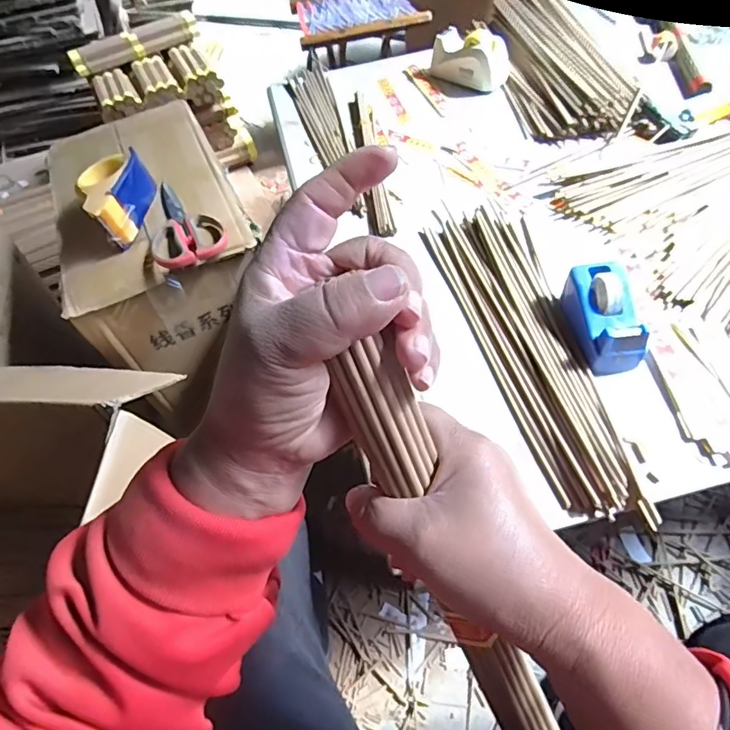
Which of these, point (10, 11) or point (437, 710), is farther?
point (10, 11)

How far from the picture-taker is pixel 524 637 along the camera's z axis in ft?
0.66

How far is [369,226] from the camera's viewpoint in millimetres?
634

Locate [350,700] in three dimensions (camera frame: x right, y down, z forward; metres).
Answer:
(-0.020, 0.473, 0.724)

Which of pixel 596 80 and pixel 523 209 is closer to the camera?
pixel 523 209

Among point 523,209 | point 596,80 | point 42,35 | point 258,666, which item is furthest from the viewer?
point 42,35

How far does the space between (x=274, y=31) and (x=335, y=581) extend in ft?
6.64

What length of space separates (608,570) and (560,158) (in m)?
0.60

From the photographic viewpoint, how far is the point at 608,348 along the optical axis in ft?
1.51

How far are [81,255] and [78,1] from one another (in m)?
1.14

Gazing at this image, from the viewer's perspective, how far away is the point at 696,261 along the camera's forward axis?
54.8 cm

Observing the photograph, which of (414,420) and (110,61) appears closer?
(414,420)

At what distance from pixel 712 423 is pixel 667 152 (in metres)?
0.38

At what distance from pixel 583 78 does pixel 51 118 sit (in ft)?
4.95

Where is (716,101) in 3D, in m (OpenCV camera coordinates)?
(0.478, -0.359, 0.698)

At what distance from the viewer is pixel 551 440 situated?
0.45m

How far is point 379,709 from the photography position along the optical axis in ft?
2.34

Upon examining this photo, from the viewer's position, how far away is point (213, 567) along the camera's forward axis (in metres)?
0.22

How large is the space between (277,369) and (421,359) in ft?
0.17

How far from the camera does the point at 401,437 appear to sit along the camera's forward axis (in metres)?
0.21

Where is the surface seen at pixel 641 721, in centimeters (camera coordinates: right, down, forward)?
(10.0, 12.9, 18.5)

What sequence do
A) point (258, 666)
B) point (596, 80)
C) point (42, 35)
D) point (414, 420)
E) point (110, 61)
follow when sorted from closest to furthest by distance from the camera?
point (414, 420) < point (258, 666) < point (596, 80) < point (110, 61) < point (42, 35)

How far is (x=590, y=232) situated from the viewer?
0.59 m
